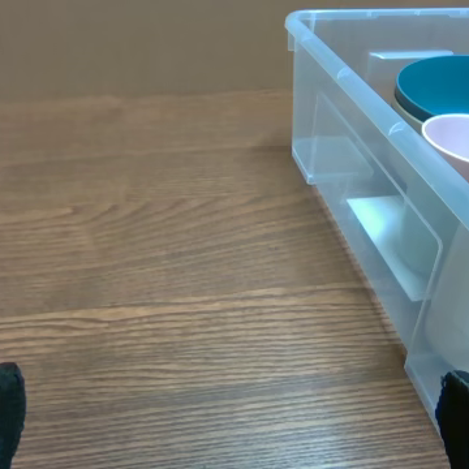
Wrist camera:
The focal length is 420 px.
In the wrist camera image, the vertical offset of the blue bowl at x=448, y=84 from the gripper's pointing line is 2.4 cm up.
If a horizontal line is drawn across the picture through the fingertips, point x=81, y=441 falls below it.
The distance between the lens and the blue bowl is 42.5 cm.
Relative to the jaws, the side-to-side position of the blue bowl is 21.5 cm right.
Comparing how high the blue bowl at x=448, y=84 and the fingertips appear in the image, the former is higher.
